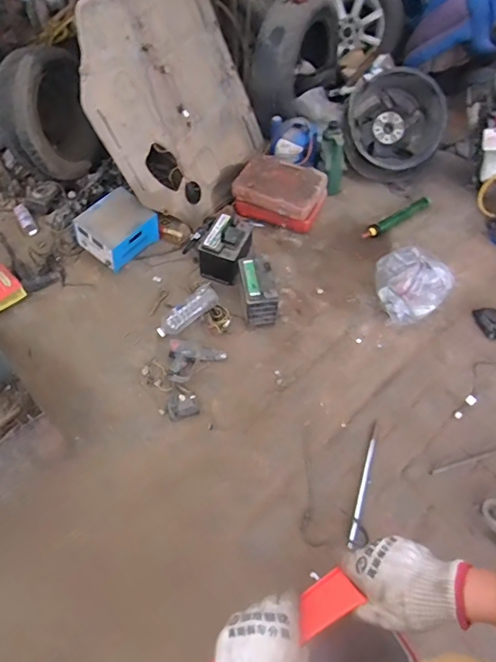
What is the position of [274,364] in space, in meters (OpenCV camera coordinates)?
(0.099, 0.131, 1.756)

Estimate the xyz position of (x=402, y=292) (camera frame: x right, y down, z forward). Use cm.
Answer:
(59.2, -14.5, 178.5)

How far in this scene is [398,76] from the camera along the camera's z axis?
2.032 metres

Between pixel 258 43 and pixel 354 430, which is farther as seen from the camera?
pixel 258 43

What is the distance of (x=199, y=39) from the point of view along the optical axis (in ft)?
5.881

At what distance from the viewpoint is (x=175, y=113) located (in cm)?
182.7

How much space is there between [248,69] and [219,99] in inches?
11.86

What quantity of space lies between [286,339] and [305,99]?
3.456 ft

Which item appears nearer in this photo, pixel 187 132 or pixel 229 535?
pixel 229 535

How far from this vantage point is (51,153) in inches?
77.47

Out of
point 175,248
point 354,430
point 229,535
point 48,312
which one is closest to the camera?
point 229,535

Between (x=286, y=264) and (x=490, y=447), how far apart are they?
103.9cm

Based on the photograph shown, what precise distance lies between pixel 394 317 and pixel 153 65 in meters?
1.326

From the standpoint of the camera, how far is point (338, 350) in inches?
71.54

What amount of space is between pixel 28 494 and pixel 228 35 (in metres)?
2.050

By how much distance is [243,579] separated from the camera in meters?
1.418

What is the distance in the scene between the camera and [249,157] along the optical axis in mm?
2128

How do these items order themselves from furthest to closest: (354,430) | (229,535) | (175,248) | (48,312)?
(175,248)
(48,312)
(354,430)
(229,535)

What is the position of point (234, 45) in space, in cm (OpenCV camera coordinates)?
(-6.1, -128.3, 207.7)

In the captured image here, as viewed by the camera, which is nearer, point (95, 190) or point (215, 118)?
point (215, 118)

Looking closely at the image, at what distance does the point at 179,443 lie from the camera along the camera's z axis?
158.4 cm

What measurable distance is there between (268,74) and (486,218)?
113.3cm

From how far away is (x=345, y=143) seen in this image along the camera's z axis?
2.099 m
